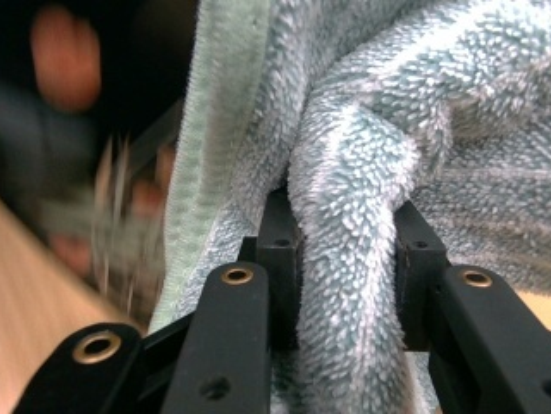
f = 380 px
<question>Compute the depth of the cloth near (422, 130) in camera coordinates.
Options: 14.2 cm | 4.7 cm | 8.2 cm</question>
<answer>8.2 cm</answer>
<question>Give me the direct distance from the cloth near (422, 130) to the spot at (224, 81).
Options: 4.5 cm | 3.2 cm</question>
<answer>4.5 cm</answer>
<question>Work out how far the spot at (326, 112) is from the camera's viewpoint.
Options: 20.3 cm | 8.4 cm | 13.0 cm</question>
<answer>8.4 cm</answer>
